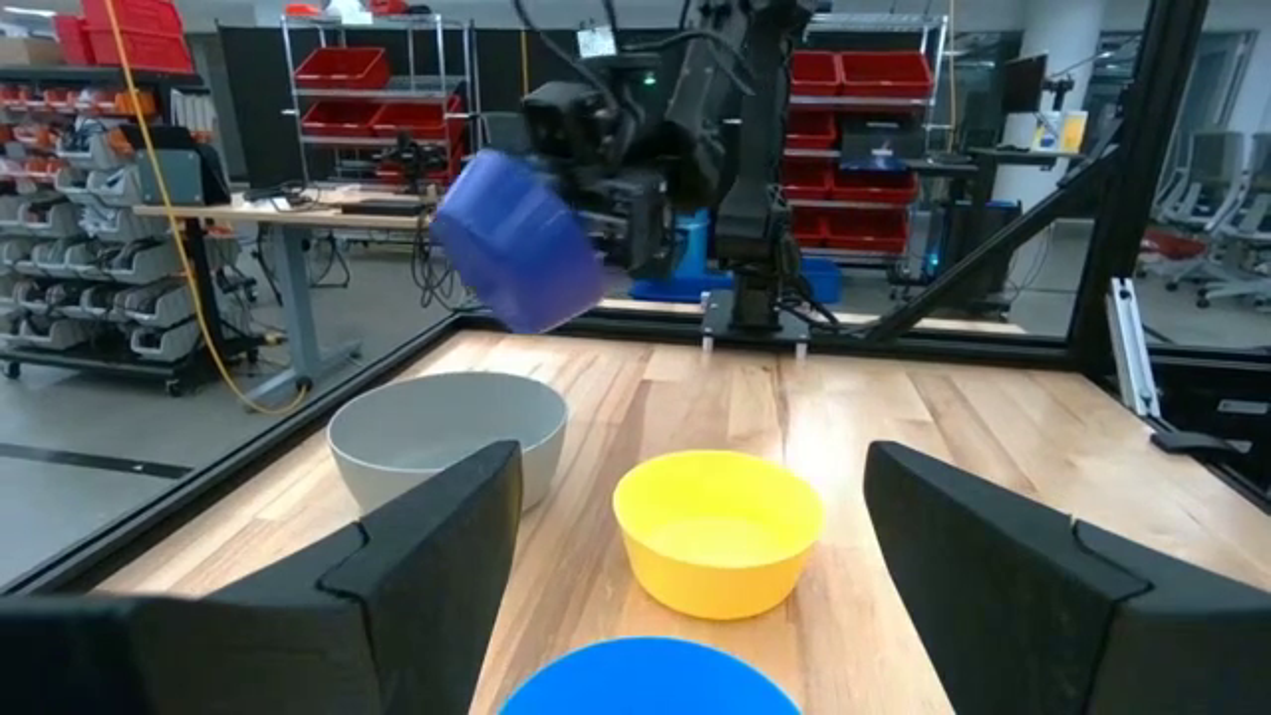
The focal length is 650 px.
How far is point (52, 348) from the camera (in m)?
2.721
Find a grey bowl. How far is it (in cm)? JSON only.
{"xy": [429, 418], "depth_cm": 48.9}
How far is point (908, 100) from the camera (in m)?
3.496
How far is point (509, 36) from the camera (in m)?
3.887
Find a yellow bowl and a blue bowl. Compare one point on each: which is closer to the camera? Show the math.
Yellow bowl: pixel (721, 517), depth ≈ 41.6 cm
Blue bowl: pixel (505, 227), depth ≈ 34.7 cm
Comparison: 34.7 < 41.6
Closer to the camera: blue bowl
